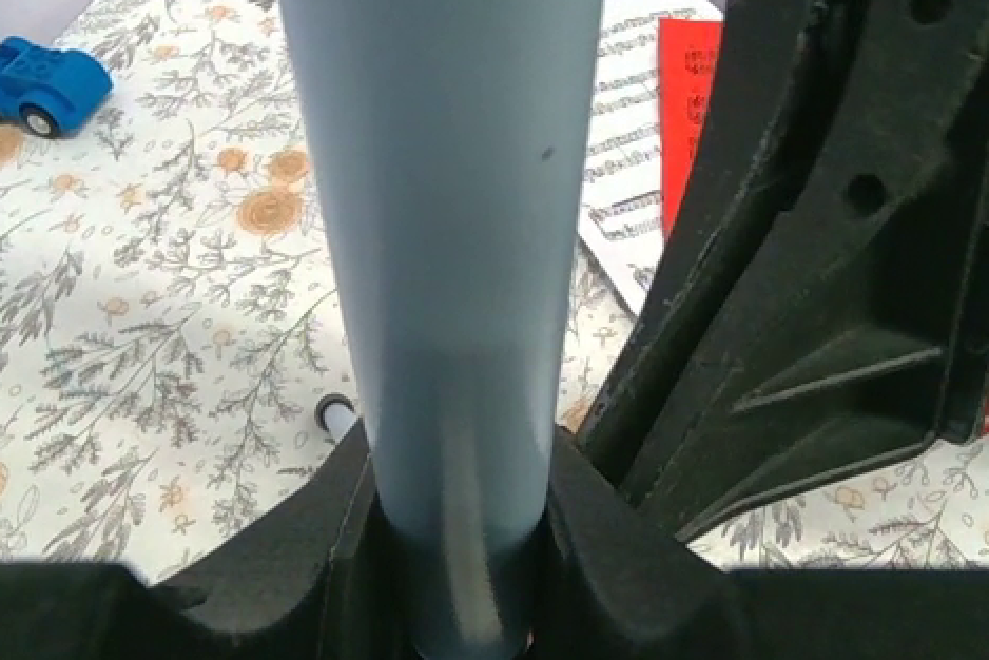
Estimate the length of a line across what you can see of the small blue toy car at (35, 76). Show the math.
True span ≈ 5.3 cm
Opposite edges: (22, 125), (43, 50)
Apparent span = sqrt((43 - 22)^2 + (125 - 50)^2) = 78 px
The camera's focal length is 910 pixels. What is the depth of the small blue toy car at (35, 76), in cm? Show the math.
Depth = focal length * true span / apparent span = 910 * 5.3 / 78 = 61.8 cm
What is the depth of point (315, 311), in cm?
51.2
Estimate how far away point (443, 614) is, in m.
0.109
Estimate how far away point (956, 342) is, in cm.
17.7
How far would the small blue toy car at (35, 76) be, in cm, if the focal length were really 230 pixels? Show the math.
Depth = focal length * true span / apparent span = 230 * 5.3 / 78 = 15.6 cm
